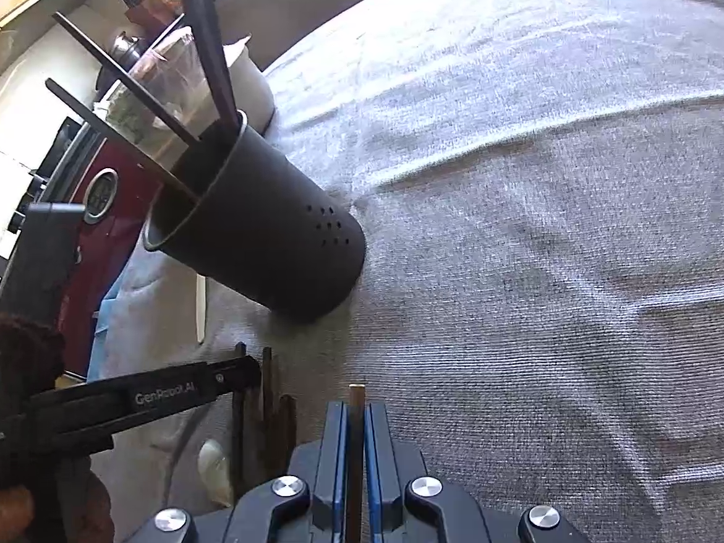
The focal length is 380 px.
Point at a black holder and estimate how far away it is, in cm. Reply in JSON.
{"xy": [263, 232], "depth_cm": 16.5}
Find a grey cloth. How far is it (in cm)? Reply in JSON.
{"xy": [583, 156], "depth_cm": 15.5}
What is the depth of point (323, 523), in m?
0.072
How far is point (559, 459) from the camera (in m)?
0.121
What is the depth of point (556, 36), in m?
0.190
